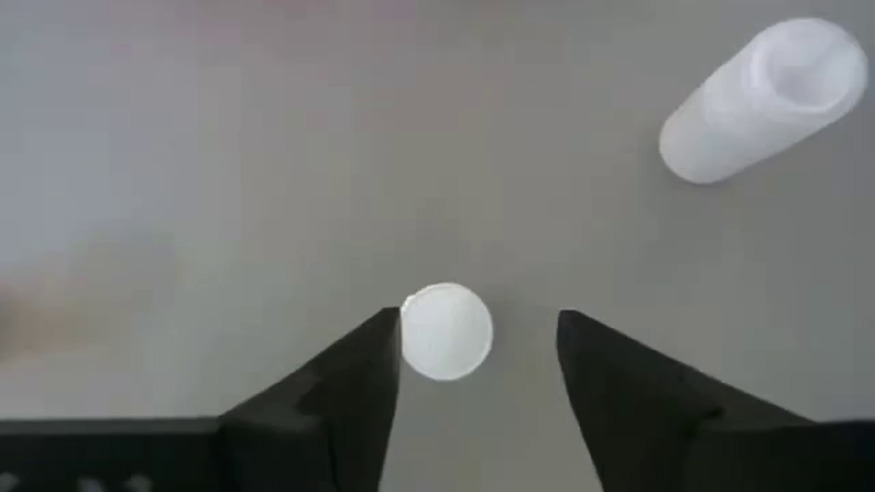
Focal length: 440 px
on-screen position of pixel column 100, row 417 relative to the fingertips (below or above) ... below
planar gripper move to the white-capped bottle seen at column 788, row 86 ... right: 9cm, then up: 6cm
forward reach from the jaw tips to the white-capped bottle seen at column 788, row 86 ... 3cm
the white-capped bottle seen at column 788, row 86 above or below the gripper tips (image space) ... above
